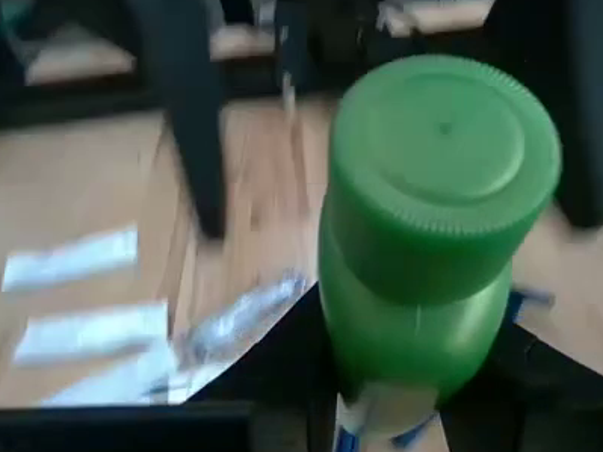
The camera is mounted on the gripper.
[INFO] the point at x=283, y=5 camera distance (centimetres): 51.3
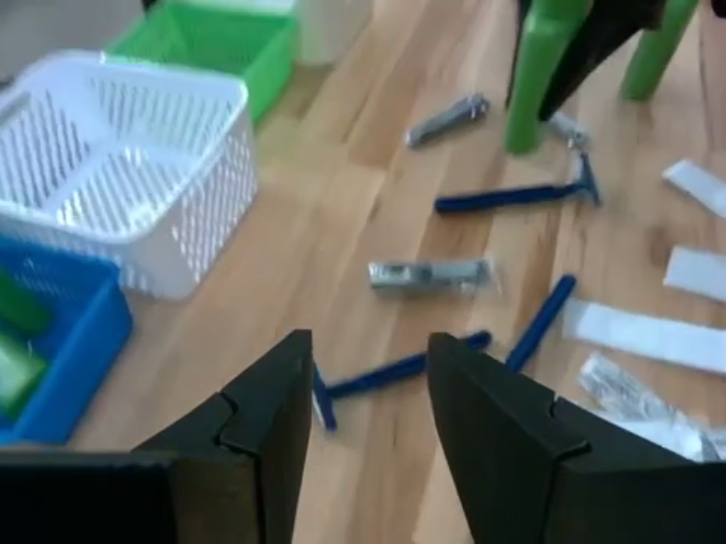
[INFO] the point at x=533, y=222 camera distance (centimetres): 35.4
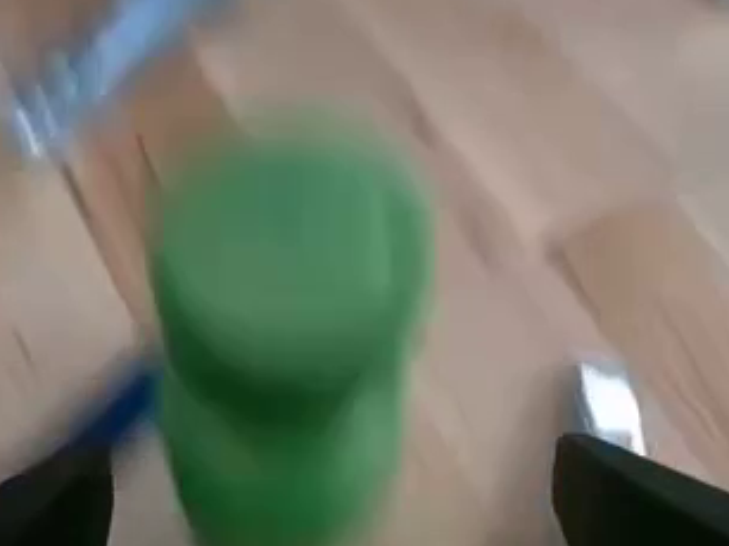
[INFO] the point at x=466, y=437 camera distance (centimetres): 15.6
